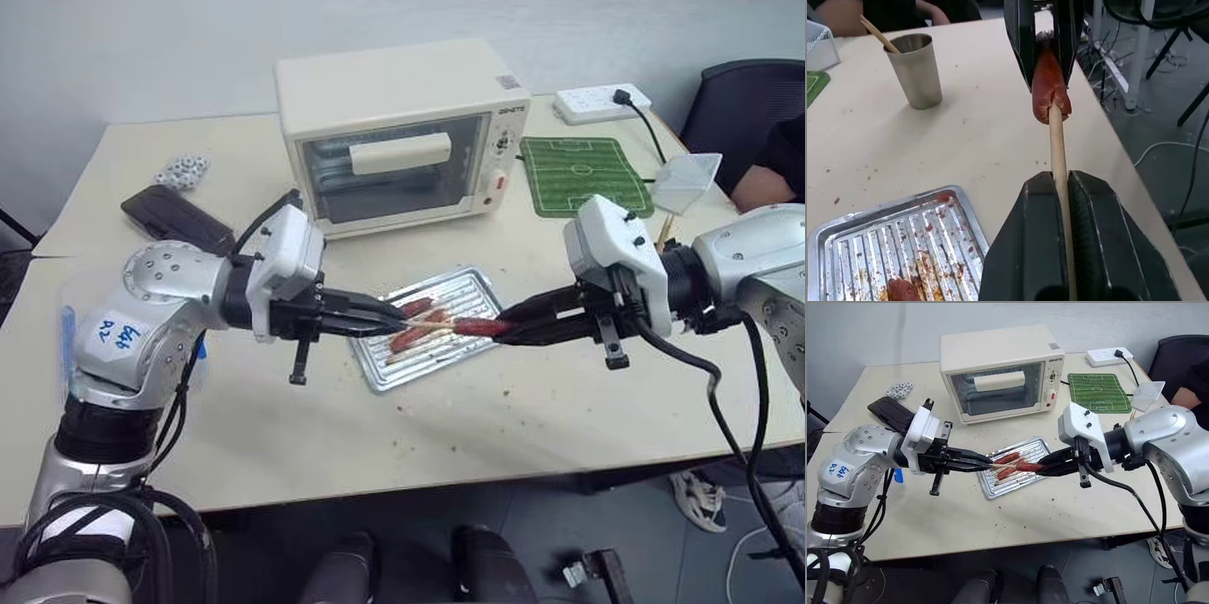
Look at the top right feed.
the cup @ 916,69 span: 4.0 in
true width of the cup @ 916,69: 2.1 in
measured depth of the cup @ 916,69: 17.6 in
